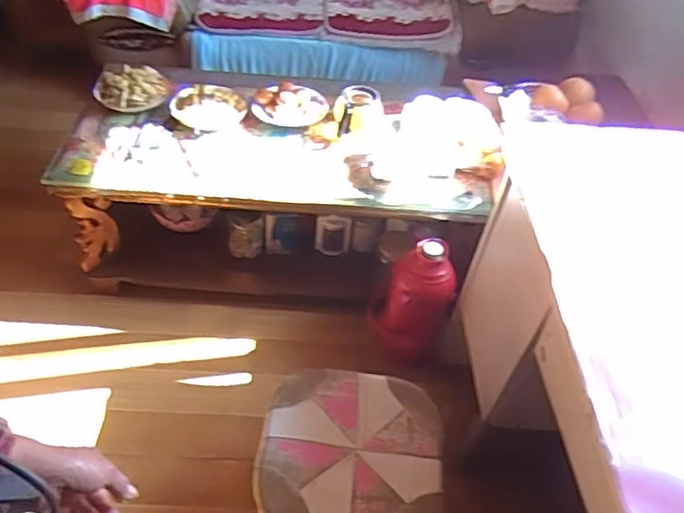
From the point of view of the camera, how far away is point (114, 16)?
2.287 meters

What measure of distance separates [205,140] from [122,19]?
43.15 inches

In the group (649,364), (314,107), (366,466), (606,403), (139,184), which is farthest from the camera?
(314,107)

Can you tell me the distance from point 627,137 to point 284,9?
1.738 meters

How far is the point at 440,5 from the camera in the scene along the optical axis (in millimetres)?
2398

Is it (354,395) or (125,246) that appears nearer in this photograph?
(354,395)

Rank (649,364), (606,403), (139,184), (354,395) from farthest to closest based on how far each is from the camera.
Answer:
1. (139,184)
2. (354,395)
3. (649,364)
4. (606,403)

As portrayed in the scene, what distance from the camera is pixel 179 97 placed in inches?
65.86

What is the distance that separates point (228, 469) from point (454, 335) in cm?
64.3

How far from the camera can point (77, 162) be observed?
1490 mm

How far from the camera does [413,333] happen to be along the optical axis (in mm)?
1551

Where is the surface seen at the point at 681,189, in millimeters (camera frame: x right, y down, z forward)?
(586, -116, 1079)

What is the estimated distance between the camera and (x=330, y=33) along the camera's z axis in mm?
2254

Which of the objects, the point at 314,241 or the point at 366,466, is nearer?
the point at 366,466

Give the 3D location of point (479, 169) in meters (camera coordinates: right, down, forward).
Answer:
(0.349, -0.223, 1.561)

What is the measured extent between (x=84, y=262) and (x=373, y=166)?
2.859 feet

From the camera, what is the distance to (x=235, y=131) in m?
1.651

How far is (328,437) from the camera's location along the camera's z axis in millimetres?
1149

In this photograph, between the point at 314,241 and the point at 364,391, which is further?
the point at 314,241

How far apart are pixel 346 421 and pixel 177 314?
738mm

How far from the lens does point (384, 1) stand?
2508mm

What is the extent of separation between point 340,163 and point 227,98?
0.376 meters

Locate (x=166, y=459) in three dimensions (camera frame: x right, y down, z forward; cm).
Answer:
(-42.8, 49.7, 143.9)
